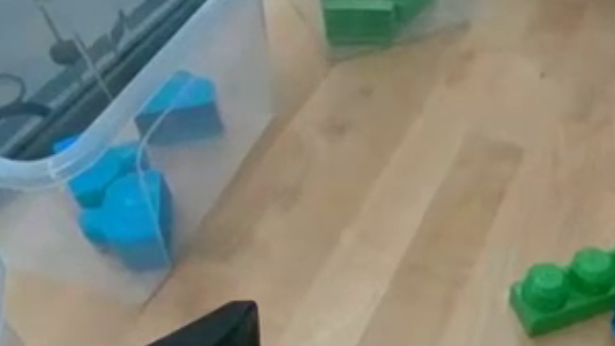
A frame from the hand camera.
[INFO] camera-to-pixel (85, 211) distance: 41 cm
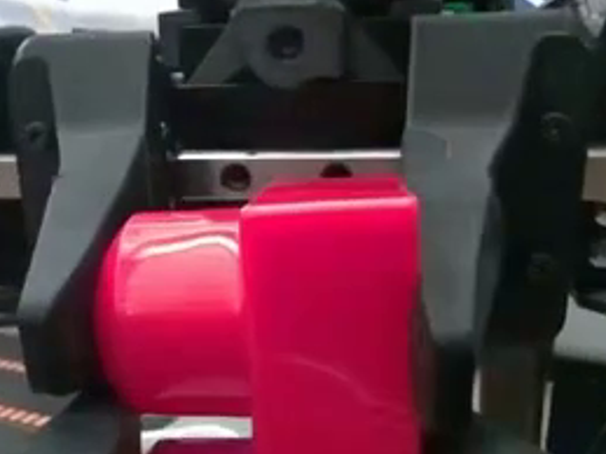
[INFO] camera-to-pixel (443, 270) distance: 10 cm
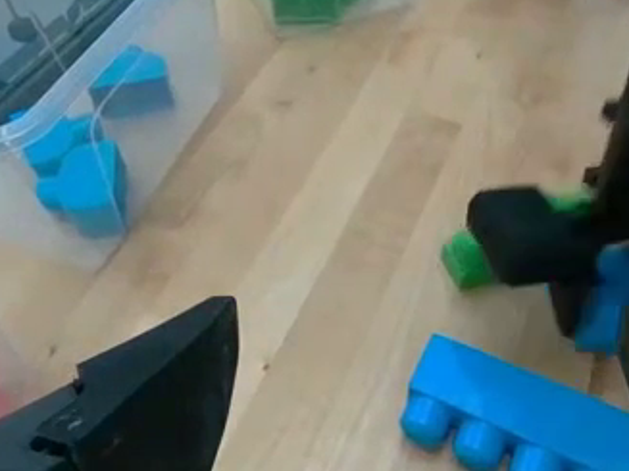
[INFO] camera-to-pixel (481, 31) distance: 60 cm
